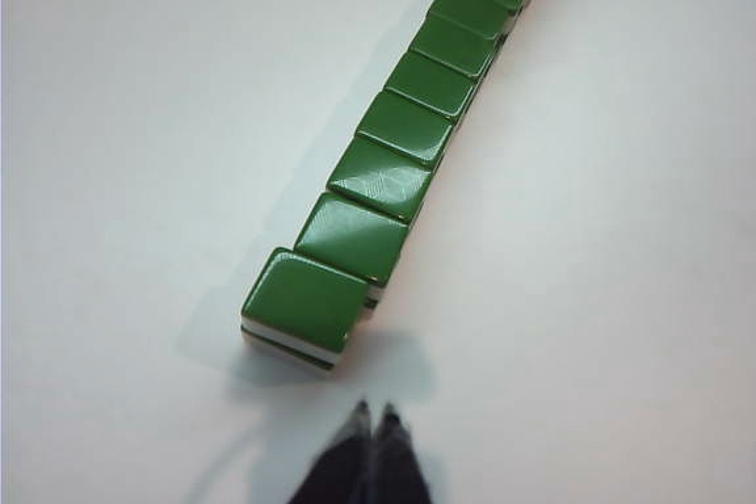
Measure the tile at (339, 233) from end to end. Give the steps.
Real size: about 4.3 cm
Edges: (308, 220), (398, 257)
Size in pixels = sqrt((398 - 308)^2 + (257 - 220)^2) = 97 px
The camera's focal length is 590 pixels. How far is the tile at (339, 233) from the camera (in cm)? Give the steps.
Depth = focal length * real size / size in pixels = 590 * 4.3 / 97 = 26.2 cm
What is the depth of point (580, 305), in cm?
31.9
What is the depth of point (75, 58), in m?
0.333
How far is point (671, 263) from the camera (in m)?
0.346
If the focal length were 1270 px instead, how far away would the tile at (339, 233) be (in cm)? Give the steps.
Depth = focal length * real size / size in pixels = 1270 * 4.3 / 97 = 56.3 cm
